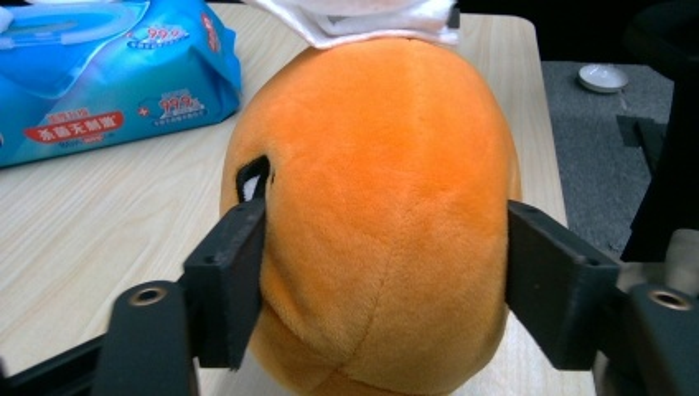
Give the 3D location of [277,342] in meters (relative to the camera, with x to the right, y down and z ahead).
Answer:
(-0.017, 0.034, 0.084)

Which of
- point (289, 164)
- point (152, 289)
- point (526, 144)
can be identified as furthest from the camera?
point (526, 144)

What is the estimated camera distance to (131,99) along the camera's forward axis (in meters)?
0.240

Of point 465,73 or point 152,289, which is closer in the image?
point 152,289

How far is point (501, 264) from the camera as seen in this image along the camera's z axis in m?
0.085

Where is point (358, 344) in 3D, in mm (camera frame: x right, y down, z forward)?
(2, 31, 76)

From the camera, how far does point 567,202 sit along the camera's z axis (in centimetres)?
103.1

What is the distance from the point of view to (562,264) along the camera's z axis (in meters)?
0.071

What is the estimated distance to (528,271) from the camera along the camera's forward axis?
81 mm

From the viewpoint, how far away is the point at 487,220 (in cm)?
8.2

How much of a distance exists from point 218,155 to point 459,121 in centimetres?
20.5

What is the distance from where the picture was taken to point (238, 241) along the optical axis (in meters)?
0.074

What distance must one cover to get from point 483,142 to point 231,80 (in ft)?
0.752

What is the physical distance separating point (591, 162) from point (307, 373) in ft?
4.313

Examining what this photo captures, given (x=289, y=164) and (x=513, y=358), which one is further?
(x=513, y=358)

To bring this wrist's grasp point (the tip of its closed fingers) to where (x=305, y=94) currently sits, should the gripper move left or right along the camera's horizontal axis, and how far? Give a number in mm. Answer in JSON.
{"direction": "left", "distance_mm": 21}

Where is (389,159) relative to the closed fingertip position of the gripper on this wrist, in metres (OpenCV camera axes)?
(-0.001, -0.016, -0.035)

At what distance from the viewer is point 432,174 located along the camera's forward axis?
0.256 feet

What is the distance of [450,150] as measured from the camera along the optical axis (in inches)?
3.20

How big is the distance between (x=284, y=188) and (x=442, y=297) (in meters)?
0.043

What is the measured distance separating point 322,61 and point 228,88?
0.198 m

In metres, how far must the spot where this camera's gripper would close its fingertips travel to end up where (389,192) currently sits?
0.038

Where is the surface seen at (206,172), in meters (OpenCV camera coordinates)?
(-0.096, -0.018, 0.242)

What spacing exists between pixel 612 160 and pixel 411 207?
4.422 feet

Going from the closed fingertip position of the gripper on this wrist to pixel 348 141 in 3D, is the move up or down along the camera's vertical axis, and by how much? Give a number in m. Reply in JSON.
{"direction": "up", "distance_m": 0.021}

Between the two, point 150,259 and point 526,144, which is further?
point 526,144

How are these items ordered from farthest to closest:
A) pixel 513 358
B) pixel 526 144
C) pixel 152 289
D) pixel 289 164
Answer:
pixel 526 144, pixel 513 358, pixel 289 164, pixel 152 289
